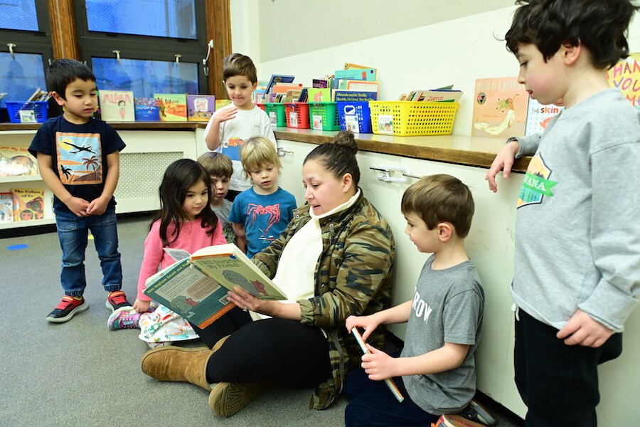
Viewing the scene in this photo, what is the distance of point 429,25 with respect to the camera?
1976mm

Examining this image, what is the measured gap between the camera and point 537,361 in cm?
85

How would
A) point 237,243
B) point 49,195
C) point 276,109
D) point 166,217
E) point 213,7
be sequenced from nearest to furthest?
point 166,217, point 237,243, point 276,109, point 49,195, point 213,7

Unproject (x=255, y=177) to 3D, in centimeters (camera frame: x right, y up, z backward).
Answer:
(-27, 15, -184)

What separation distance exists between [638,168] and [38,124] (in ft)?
10.9

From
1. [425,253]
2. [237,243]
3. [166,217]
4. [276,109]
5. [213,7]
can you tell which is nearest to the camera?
[425,253]

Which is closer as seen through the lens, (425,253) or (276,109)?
(425,253)

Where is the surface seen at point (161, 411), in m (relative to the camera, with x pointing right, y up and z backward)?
(-0.48, -0.59, -1.31)

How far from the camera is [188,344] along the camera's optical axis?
5.57 feet

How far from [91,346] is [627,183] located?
1.78 m

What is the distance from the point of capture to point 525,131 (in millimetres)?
1485

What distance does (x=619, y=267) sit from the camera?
676mm

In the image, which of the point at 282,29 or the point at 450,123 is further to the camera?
the point at 282,29

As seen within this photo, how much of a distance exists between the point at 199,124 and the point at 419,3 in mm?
1953

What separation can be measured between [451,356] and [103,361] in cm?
124

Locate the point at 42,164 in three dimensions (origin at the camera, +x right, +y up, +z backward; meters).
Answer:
(-1.16, 0.21, -1.82)

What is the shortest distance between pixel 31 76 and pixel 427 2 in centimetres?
305

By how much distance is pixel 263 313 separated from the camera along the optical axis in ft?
4.09

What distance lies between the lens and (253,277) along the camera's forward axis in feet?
3.61

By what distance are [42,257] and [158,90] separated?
5.87ft

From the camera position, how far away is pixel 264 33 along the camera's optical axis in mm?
3543

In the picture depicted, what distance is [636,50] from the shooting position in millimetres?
1230

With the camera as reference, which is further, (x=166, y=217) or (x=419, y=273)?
(x=166, y=217)
